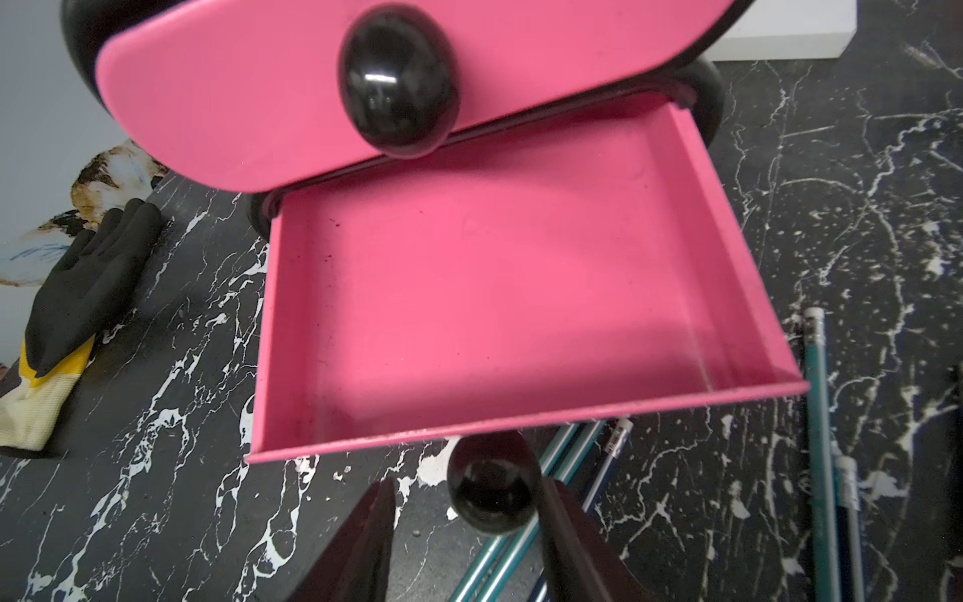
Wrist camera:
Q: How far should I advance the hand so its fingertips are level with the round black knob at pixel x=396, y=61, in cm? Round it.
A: Roughly 3 cm.
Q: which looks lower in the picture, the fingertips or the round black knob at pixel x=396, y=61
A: The fingertips.
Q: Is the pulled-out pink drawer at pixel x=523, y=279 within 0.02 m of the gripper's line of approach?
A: No.
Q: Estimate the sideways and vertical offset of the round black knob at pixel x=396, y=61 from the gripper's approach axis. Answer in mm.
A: 17 mm left and 100 mm up.
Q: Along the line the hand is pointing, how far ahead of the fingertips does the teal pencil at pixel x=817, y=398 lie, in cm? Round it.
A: Roughly 6 cm.
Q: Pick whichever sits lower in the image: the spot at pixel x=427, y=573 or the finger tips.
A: The spot at pixel x=427, y=573.
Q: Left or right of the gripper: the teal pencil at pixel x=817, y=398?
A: Right.
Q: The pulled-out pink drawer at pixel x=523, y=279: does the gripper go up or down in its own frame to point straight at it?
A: Up.
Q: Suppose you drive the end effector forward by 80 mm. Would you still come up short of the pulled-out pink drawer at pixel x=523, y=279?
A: No.
